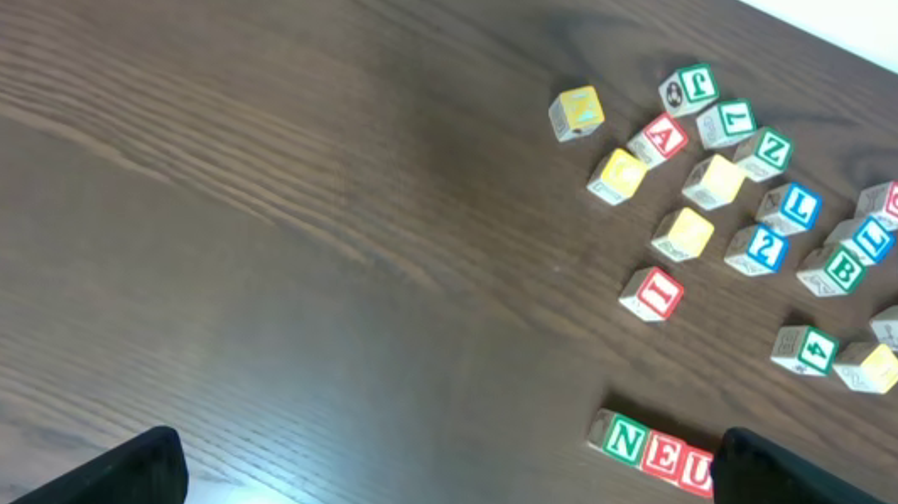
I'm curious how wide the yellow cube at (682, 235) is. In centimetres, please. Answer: 3.7 cm
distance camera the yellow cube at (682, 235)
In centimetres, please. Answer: 42.5 cm
